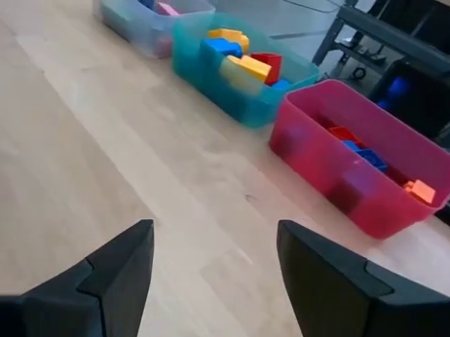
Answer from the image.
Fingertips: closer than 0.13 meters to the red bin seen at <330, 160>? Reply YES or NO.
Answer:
NO
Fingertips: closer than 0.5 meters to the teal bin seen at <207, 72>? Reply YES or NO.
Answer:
YES
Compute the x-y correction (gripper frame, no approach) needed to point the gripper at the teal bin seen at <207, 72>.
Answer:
0.017 meters right, 0.039 meters up
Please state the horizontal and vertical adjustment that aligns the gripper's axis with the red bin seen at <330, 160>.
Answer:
0.138 meters right, 0.042 meters down
